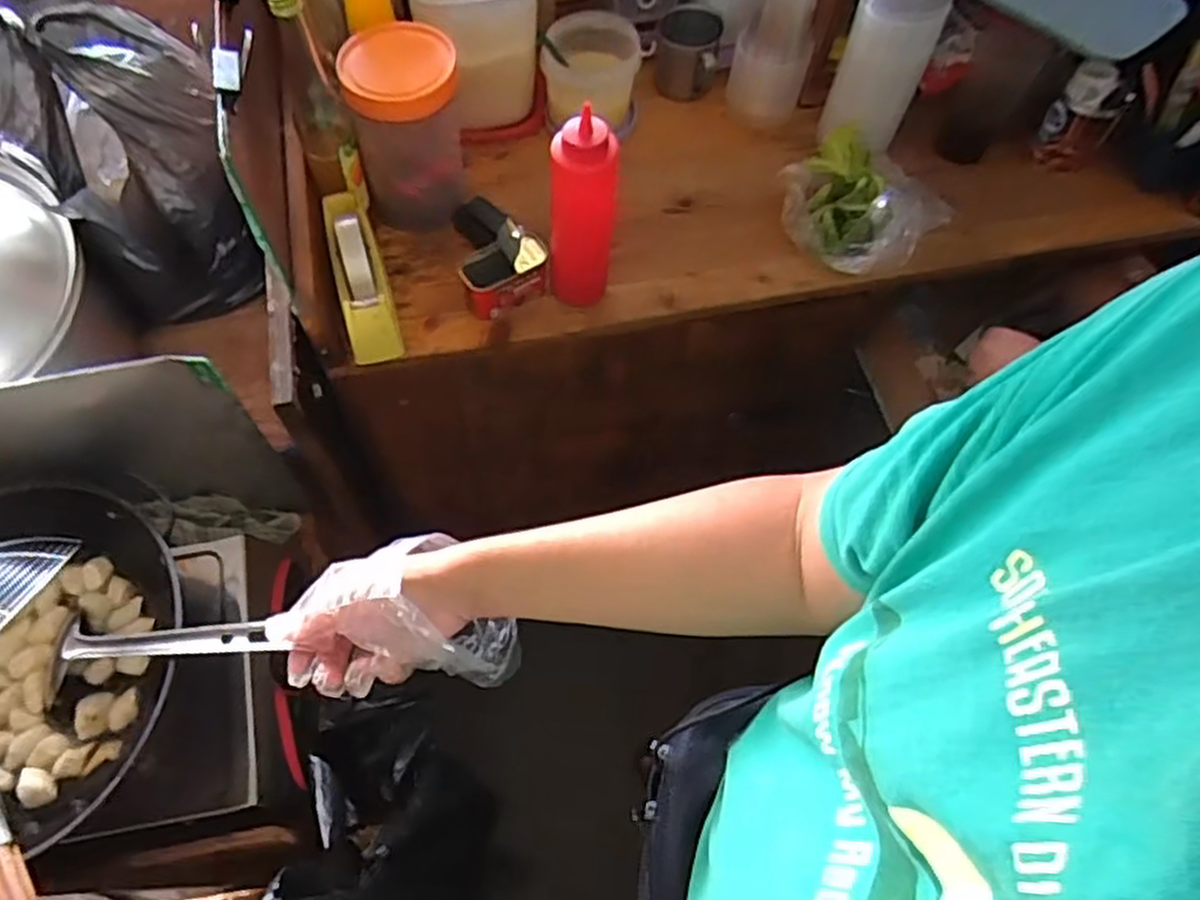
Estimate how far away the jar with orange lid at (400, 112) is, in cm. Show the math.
Endpoints: (392, 20), (408, 229)
Physical size: about 24.1 cm
Size in the image = sqrt((408 - 392)^2 + (229 - 20)^2) = 210 px
Focal length: about 760 px
Distance = focal length * physical size / size in the image = 760 * 24.1 / 210 = 87.2 cm
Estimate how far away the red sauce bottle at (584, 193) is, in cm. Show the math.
Endpoints: (584, 104), (584, 308)
Physical size: about 21.3 cm
Size in the image = 308 - 104 = 204 px
Distance = focal length * physical size / size in the image = 760 * 21.3 / 204 = 79.4 cm
